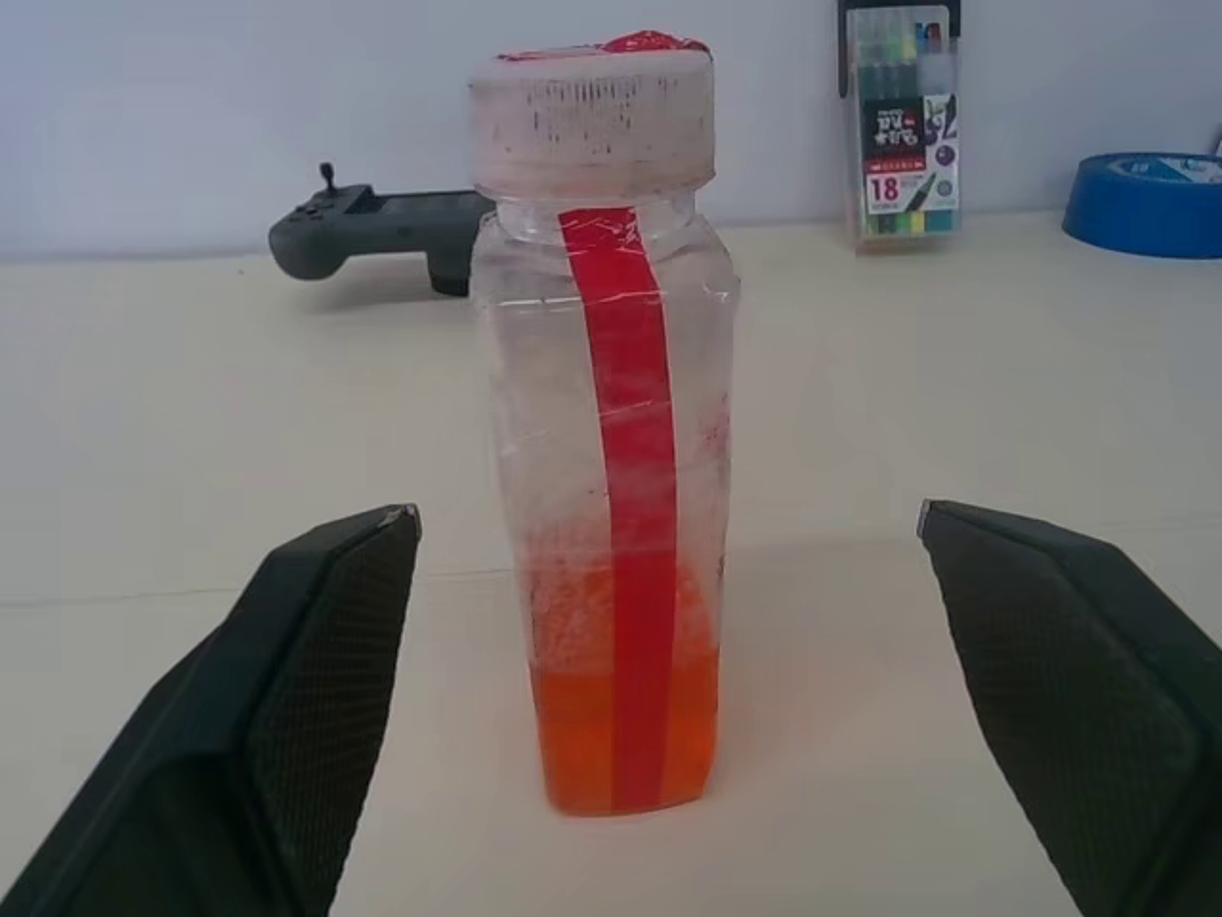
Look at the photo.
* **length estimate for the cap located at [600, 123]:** 0.035m
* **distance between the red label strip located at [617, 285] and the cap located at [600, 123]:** 0.023m
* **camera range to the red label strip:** 0.113m
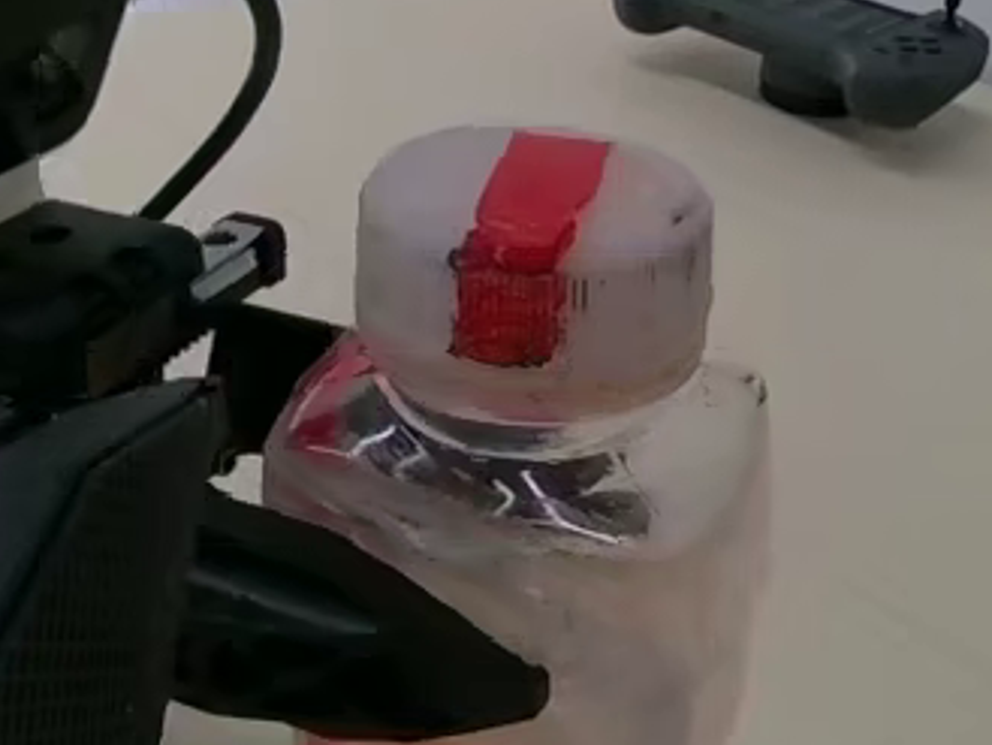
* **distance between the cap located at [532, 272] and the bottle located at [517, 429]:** 0.020m
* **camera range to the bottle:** 0.122m
